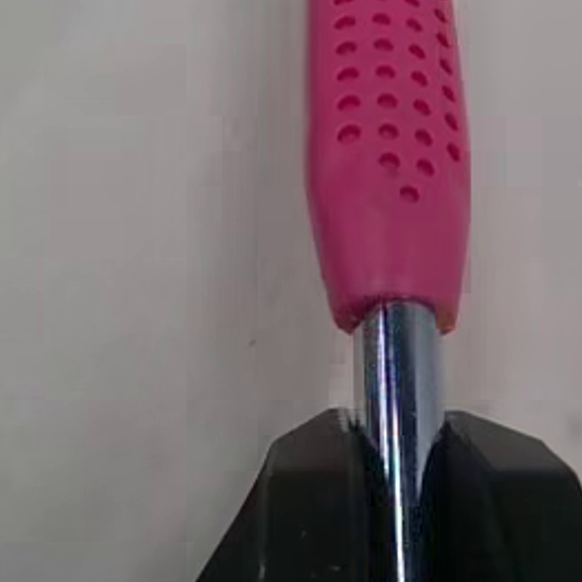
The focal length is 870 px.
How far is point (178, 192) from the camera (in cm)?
14.7
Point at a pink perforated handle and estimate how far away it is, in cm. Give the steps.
Pixel: (389, 196)
Opposite edges: (309, 81), (457, 80)
Size in the image = √((457 - 309)² + (81 - 80)²) = 148 px
True size ≈ 1.9 cm
Depth = focal length × true size / size in the image = 870 × 1.9 / 148 = 11.2 cm
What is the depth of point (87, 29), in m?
0.161
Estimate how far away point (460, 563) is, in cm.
7.7
